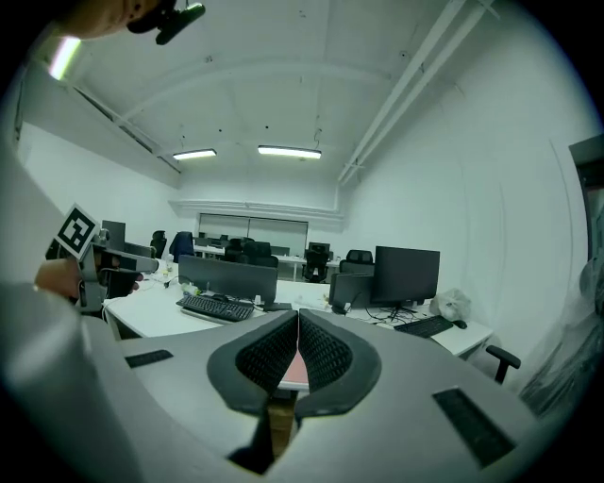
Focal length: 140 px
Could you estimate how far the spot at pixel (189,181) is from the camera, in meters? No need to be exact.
3.8m.

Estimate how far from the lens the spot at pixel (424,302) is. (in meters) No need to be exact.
0.9m.

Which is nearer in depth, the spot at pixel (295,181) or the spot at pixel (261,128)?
The spot at pixel (261,128).

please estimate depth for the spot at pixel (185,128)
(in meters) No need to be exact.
2.1m.

